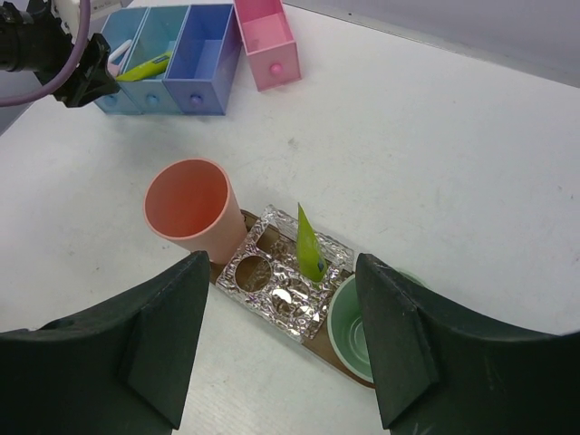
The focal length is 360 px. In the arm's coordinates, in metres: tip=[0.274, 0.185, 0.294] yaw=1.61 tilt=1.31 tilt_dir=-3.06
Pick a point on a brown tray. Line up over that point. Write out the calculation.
Brown tray: at (321, 346)
Going straight down, the gripper lands at: (323, 336)
Gap right in the picture ≈ -0.002 m
Gap up in the picture ≈ -0.011 m
Picture right, in the arm's axes = (cos(yaw), sin(yaw)) = (cos(1.61), sin(1.61)) = (-0.039, 0.999)
Picture up, in the arm's axes = (-sin(yaw), cos(yaw)) = (-0.999, -0.039)
Move = gap right × picture right + gap up × picture up = -0.002 × (-0.039, 0.999) + (-0.011) × (-0.999, -0.039) = (0.011, -0.002) m
Target = tip + move = (0.274, 0.185) + (0.011, -0.002) = (0.285, 0.183) m
Length of the move = √(0.011² + (-0.002)²) = 0.011 m
Lined up before the move (within 0.02 m)? 0.011 < 0.02, so yes
